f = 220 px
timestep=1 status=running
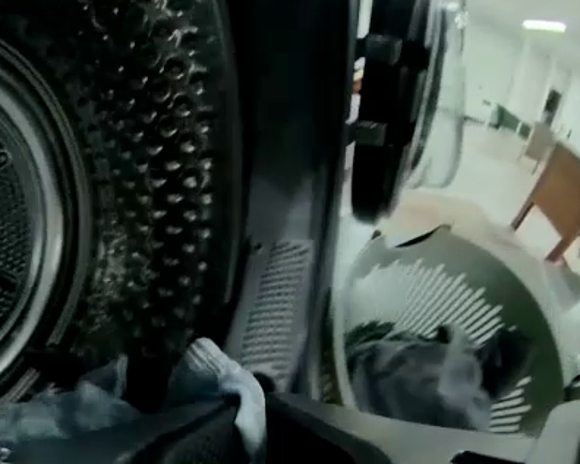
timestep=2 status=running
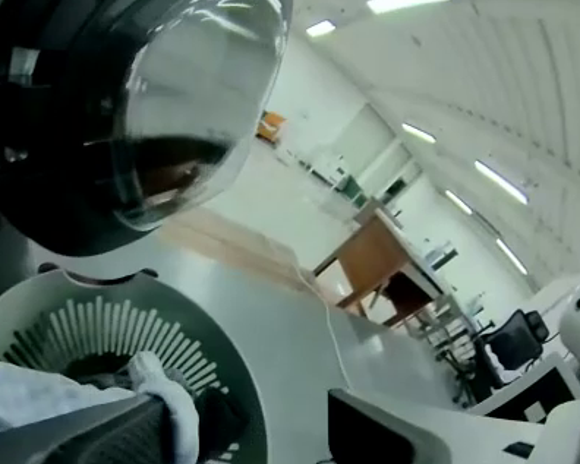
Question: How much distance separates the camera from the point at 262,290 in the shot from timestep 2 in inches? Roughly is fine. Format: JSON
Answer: {"result_in": 32}

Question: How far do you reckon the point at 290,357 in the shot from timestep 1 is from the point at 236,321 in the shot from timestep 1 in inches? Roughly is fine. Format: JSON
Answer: {"result_in": 2}

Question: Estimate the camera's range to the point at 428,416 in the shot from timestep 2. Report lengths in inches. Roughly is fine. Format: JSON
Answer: {"result_in": 37}

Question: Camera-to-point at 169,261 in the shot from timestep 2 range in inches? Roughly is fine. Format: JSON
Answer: {"result_in": 24}

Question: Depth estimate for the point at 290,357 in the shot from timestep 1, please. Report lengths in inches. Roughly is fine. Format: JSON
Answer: {"result_in": 6}

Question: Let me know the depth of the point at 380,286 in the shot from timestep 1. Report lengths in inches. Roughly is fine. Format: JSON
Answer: {"result_in": 14}

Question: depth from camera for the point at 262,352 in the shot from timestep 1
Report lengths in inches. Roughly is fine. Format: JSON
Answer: {"result_in": 6}

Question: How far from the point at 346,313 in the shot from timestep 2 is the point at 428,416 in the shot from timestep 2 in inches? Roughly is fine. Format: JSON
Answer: {"result_in": 33}

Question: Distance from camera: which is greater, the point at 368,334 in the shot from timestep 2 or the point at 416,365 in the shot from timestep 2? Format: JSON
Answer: {"result": "point at 416,365 in the shot from timestep 2"}

